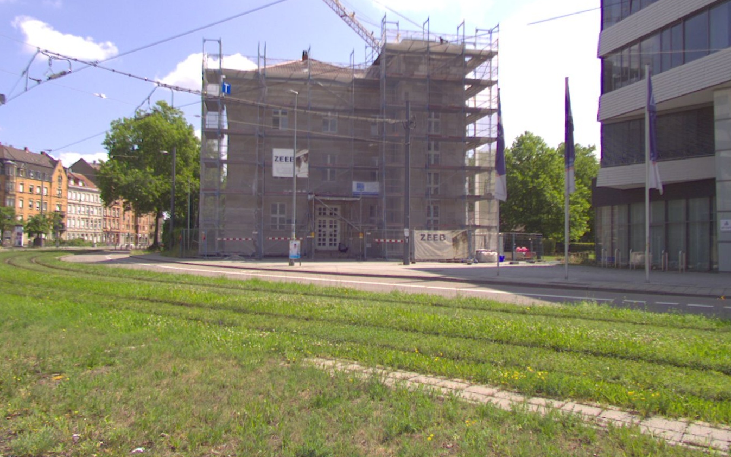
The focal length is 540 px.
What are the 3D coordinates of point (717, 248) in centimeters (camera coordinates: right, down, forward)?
(1772, 99, 2855)

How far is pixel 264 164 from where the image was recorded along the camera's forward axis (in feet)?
119

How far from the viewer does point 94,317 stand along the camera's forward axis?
882 cm

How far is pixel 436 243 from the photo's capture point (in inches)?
1307

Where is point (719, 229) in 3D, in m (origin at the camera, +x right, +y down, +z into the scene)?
(16.16, 0.03, 25.84)

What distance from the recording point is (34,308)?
33.0 ft

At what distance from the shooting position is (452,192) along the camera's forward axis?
39.4 metres

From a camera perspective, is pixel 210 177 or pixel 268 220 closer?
pixel 210 177

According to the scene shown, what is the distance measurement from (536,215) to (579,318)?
185 ft

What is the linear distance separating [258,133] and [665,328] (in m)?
30.7

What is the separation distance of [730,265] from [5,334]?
28223 mm

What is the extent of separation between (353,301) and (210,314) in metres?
3.85

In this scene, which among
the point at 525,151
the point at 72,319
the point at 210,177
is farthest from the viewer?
the point at 525,151

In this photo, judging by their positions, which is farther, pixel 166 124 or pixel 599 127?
pixel 166 124

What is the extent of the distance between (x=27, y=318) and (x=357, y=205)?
3093 centimetres

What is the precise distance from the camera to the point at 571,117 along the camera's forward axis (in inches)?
772

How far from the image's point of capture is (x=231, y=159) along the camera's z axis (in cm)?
3734

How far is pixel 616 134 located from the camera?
31500 millimetres

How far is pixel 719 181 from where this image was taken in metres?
25.7

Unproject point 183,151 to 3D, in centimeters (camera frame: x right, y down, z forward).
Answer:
(-2138, -885, 6234)

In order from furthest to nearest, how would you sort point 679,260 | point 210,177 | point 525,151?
point 525,151 → point 210,177 → point 679,260

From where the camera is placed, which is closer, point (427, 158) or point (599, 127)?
point (599, 127)

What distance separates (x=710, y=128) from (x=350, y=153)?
2141cm
